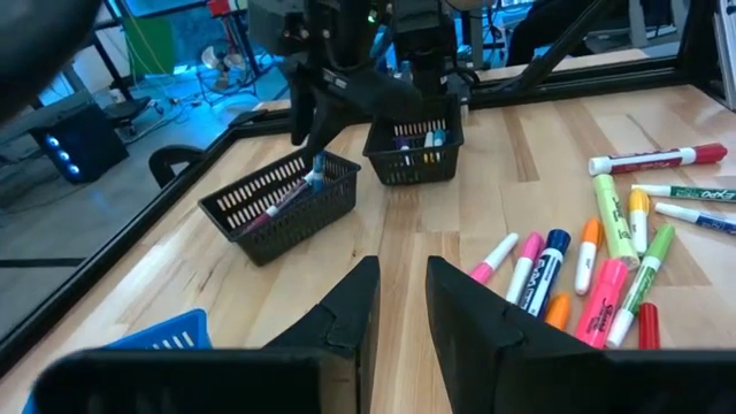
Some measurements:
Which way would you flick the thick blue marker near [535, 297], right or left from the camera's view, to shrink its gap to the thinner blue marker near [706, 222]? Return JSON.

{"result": "right"}

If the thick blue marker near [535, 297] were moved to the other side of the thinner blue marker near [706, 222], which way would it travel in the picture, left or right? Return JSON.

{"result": "right"}

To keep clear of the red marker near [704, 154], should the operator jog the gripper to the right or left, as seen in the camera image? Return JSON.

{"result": "left"}

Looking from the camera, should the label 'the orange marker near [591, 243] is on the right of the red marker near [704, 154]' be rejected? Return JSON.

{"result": "yes"}

